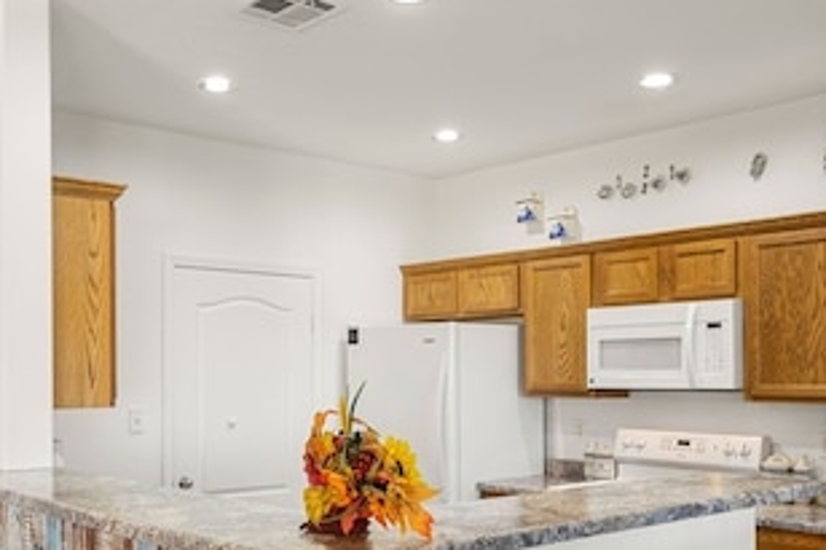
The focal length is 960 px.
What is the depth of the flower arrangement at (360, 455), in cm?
177.9
